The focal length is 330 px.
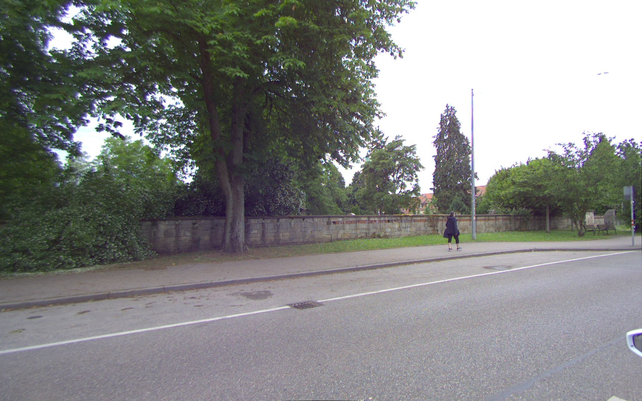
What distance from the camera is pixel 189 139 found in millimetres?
16249

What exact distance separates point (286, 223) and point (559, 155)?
60.2 feet

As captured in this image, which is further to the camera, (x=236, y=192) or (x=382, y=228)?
(x=382, y=228)

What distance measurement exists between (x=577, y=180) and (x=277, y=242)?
722 inches

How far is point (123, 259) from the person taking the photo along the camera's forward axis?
403 inches

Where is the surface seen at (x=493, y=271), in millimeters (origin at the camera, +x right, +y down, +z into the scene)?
(4636, 1790, 8993)

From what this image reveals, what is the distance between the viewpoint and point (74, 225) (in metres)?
8.88

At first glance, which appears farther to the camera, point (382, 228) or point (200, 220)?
point (382, 228)

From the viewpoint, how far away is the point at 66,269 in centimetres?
878

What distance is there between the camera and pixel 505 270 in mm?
9073

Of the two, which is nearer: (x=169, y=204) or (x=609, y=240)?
(x=169, y=204)

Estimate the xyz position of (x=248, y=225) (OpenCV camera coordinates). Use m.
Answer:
(-3.30, 0.98, 14.56)

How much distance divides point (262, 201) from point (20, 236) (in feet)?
27.0

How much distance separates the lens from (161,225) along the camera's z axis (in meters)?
12.8

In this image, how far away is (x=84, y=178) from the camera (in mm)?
11837

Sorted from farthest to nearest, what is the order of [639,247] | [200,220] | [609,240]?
[609,240]
[639,247]
[200,220]

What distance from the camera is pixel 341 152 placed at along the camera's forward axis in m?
14.1

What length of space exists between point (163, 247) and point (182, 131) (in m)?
6.08

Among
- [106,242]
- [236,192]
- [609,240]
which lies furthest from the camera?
[609,240]

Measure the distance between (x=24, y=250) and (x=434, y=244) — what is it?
1455 cm

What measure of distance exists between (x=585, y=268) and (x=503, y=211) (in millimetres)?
19812

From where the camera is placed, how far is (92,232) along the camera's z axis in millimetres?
9412

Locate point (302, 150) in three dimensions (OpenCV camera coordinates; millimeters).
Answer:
(-985, -2349, 15443)
